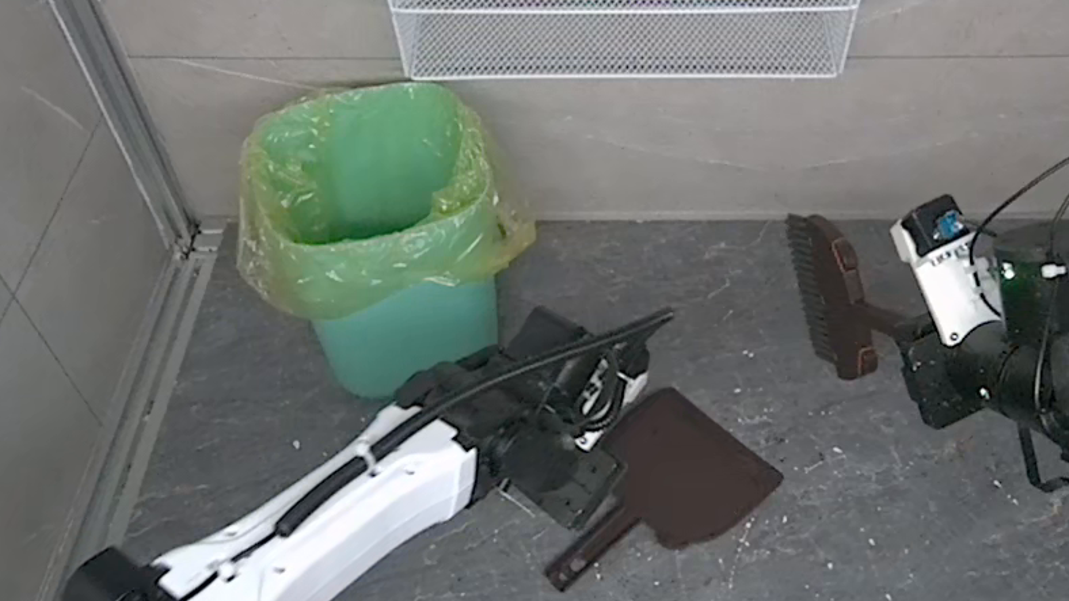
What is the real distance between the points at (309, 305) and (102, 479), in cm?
35.7
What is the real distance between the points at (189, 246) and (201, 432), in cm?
30.5
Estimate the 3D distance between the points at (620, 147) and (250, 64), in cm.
42.6
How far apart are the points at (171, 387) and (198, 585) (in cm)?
68.9
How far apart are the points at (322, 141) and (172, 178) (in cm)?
33.7
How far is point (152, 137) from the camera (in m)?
1.145
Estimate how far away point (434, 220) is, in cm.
87.9
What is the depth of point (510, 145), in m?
1.199
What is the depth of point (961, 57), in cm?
108.7
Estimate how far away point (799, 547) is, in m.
0.956
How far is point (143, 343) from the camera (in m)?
1.187
